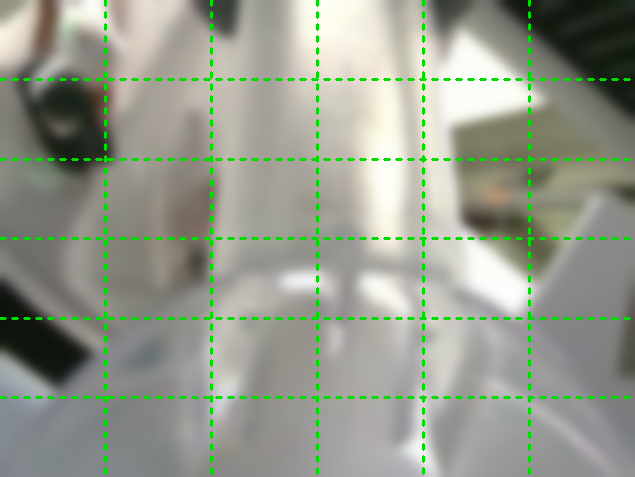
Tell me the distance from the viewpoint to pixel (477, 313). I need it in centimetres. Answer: 8.3 cm
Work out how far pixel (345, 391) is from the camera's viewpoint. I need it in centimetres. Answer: 7.7 cm
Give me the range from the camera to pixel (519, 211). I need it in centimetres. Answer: 450.7 cm
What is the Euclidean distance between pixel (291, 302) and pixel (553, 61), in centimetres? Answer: 388.9 cm
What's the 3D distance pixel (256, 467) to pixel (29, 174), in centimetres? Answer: 87.6 cm
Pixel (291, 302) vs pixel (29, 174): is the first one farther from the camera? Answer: No
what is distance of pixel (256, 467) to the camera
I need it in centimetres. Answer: 7.3 cm
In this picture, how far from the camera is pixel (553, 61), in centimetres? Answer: 377.6 cm
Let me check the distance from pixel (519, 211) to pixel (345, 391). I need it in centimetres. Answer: 453.7 cm
